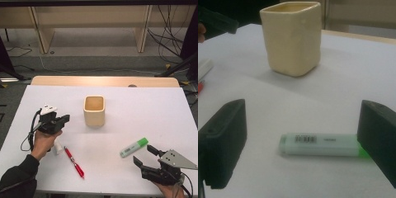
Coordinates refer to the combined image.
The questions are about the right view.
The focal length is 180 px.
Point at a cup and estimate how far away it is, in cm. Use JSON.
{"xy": [293, 37], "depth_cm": 26.9}
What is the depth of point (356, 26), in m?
1.496
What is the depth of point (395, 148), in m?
0.074
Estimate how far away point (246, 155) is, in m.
0.202
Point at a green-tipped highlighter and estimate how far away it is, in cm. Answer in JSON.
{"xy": [322, 144], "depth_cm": 18.5}
